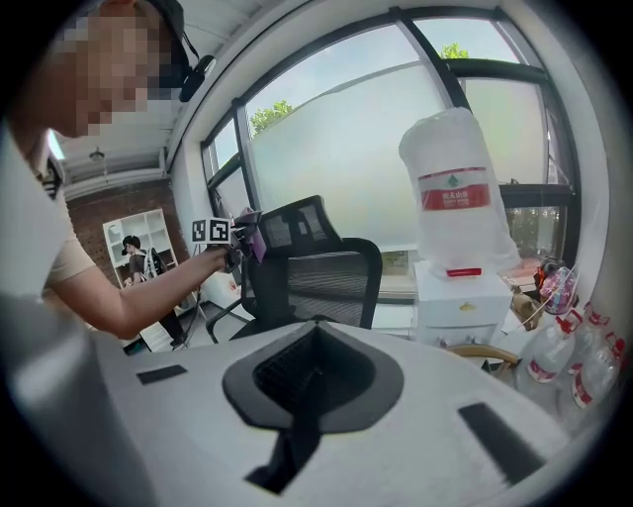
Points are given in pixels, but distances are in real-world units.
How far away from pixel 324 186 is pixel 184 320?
3341 millimetres

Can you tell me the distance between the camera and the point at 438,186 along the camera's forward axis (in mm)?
315

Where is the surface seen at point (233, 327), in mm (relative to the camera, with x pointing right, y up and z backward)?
(-1167, -1088, -1801)

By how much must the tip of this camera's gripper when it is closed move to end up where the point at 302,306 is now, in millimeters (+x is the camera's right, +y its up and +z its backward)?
(-53, -174, -467)

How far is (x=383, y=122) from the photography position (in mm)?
731

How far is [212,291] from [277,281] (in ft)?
8.051

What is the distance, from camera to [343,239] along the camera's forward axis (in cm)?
44.1

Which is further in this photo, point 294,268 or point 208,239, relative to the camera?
point 294,268

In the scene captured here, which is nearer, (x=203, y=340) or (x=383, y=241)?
(x=383, y=241)

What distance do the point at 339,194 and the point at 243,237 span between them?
0.816 metres

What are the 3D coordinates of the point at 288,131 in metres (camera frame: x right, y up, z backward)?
(-0.243, 1.002, -1.056)

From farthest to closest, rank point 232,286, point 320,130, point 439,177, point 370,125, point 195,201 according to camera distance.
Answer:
point 232,286
point 195,201
point 320,130
point 370,125
point 439,177

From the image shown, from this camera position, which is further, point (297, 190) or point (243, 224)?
point (297, 190)

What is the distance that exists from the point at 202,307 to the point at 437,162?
3622 millimetres

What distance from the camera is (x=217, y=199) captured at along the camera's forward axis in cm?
184.6

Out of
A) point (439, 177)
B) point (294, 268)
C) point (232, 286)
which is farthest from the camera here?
point (232, 286)

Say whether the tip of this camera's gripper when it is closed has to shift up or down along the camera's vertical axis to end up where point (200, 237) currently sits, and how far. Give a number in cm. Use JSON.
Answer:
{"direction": "up", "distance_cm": 8.4}

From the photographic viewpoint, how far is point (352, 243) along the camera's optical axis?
0.428 metres

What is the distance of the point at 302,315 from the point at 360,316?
0.796ft

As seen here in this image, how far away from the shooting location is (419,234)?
446mm

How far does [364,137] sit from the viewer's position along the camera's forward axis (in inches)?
32.37

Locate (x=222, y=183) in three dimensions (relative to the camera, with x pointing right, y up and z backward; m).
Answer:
(-1.310, 0.912, -1.758)

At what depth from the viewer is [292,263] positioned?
0.556 meters

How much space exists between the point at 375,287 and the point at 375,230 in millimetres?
680

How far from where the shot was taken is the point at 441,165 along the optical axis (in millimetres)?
290

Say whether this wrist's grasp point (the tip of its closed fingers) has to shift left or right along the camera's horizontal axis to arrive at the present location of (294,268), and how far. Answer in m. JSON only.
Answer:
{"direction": "left", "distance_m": 0.079}

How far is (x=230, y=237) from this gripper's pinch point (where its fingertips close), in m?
0.353
